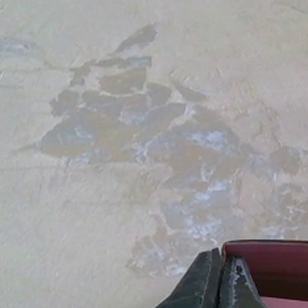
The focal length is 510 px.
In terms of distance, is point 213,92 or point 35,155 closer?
point 35,155

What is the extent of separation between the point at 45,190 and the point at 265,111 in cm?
13.1

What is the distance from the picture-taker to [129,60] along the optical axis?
1.061ft

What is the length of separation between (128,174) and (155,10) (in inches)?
5.24

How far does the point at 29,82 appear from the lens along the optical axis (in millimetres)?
311

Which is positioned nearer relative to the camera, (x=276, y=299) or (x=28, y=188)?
(x=276, y=299)

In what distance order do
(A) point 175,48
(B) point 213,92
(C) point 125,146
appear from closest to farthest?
(C) point 125,146 < (B) point 213,92 < (A) point 175,48

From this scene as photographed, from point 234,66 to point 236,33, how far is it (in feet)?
0.103

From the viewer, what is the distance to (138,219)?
258 millimetres

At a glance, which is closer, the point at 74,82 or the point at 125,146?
the point at 125,146

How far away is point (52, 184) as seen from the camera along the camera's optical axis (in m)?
0.269

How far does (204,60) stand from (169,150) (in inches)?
2.93

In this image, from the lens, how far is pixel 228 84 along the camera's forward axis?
31.4cm

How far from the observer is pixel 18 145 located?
284 mm

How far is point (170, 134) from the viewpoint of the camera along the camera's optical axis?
29.0cm

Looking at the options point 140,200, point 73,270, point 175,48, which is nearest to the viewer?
point 73,270

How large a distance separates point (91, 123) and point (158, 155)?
42mm

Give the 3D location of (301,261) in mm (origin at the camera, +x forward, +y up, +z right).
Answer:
(149, -32, 44)

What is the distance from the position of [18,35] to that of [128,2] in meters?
0.074

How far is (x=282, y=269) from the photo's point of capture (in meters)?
0.150

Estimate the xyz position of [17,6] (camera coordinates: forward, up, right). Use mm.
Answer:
(349, 92, -83)

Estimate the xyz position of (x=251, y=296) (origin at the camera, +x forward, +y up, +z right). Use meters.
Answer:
(0.108, -0.031, 0.021)

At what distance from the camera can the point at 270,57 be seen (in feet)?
1.083
